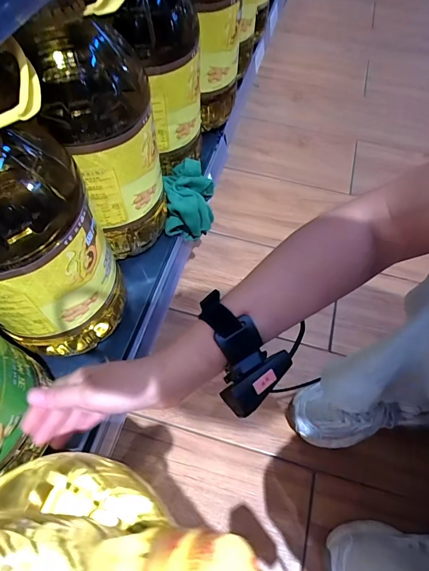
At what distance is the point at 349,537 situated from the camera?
0.495m

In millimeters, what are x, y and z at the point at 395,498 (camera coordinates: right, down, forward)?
(278, 326, 554)

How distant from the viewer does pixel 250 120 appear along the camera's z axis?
3.247 ft

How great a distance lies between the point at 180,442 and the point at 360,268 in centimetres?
42.0

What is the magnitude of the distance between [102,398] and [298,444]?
0.414 m

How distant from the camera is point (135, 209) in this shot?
1.556 feet

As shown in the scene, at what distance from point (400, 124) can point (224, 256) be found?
2.206 ft

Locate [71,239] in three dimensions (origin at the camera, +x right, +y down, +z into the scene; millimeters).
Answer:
(-126, -40, 319)

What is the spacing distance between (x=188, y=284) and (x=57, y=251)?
422 millimetres

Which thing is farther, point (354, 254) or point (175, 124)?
point (175, 124)

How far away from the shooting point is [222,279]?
729 millimetres

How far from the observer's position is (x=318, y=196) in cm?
85.0

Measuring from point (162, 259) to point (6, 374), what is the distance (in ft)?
0.966

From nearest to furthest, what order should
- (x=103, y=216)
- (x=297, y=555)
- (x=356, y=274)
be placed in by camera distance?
(x=356, y=274) → (x=103, y=216) → (x=297, y=555)

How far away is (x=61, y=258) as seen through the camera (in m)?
0.321

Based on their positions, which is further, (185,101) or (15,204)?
(185,101)

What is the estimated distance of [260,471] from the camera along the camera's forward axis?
22.27 inches

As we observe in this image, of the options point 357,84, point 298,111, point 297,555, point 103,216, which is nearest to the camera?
point 103,216

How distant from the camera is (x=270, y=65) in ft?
3.708

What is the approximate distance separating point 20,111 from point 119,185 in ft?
0.659

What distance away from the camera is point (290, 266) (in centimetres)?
31.9

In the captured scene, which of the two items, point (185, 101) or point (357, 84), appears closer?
point (185, 101)

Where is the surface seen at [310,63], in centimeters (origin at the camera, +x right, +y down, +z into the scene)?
(29.3, -68.2, 111.0)
